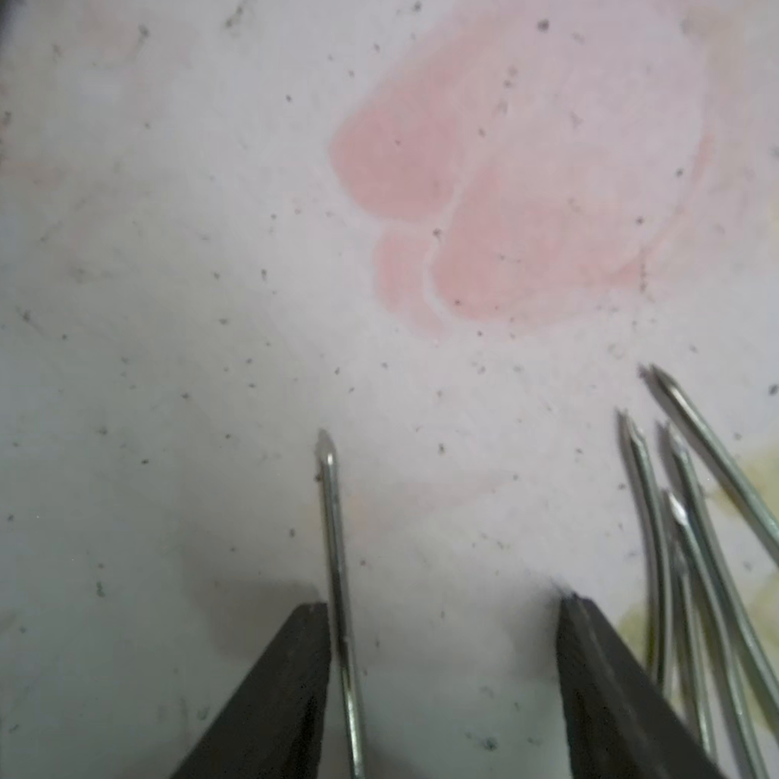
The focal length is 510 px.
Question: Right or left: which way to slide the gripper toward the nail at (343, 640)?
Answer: To grasp the nail at (343, 640), the jaws have to slide left.

